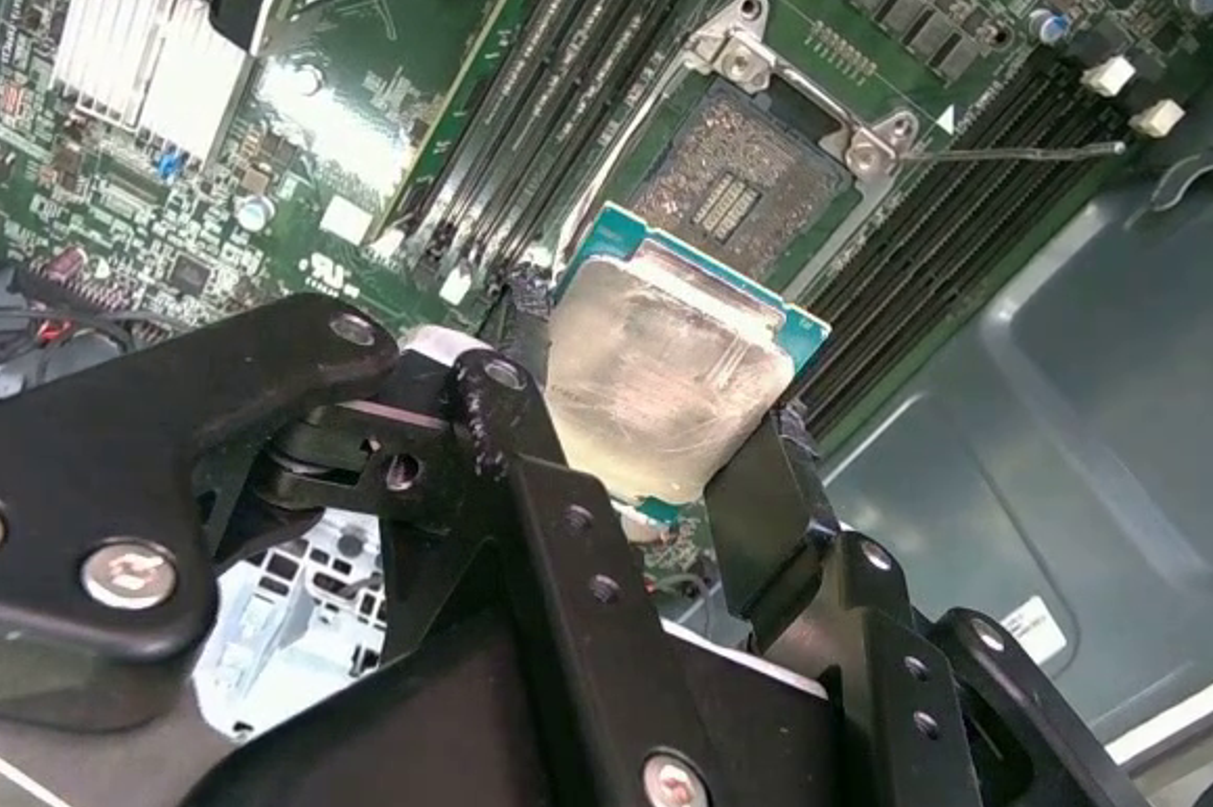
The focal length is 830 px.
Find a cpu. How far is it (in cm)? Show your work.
Pixel: (661, 383)
Opposite edges: (552, 313), (754, 428)
Apparent span = sqrt((754 - 552)^2 + (428 - 313)^2) = 232 px
True span: about 4.2 cm
Depth = focal length * true span / apparent span = 830 * 4.2 / 232 = 15.0 cm
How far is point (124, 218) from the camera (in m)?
0.257
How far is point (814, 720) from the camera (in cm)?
8.8
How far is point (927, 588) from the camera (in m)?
0.236
